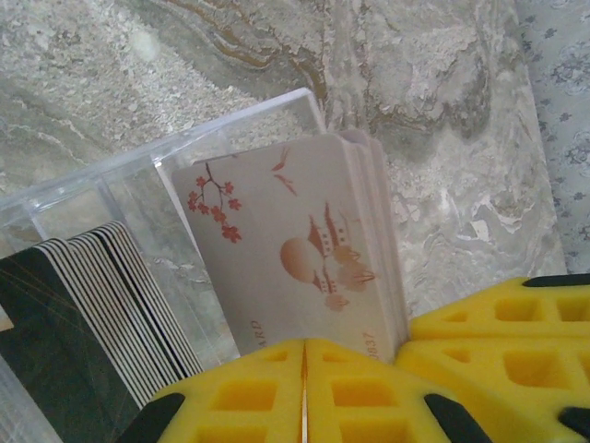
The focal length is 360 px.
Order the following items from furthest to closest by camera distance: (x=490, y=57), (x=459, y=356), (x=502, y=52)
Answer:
(x=502, y=52) > (x=490, y=57) > (x=459, y=356)

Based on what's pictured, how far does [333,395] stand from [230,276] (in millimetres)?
53

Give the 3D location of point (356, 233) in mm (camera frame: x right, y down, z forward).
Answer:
(13, 3, 84)

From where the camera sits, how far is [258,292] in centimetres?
10.5

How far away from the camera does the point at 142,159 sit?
14.2cm

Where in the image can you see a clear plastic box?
(138, 184)

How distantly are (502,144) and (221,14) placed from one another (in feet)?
1.08

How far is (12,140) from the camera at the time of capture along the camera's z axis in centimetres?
11.6

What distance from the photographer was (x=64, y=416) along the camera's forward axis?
118 mm

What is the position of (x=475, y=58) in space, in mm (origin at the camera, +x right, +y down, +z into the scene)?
(173, -161, 353)

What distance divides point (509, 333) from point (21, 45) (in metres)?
0.17

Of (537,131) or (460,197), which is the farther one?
(537,131)

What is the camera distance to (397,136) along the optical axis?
25.6 cm

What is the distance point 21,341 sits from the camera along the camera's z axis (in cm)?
11.1

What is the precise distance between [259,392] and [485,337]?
5.3cm

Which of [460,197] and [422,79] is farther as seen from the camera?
[460,197]

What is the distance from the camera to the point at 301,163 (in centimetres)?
8.4

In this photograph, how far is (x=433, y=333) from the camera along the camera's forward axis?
9.0 cm
